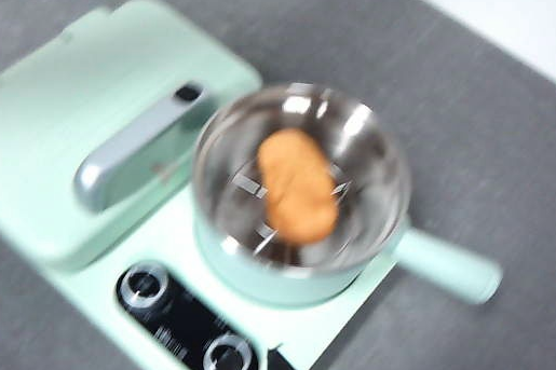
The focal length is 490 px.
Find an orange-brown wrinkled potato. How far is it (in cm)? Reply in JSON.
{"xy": [297, 197], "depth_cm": 34.1}
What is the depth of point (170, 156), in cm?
39.9
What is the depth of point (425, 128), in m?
0.55
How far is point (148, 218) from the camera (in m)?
0.41
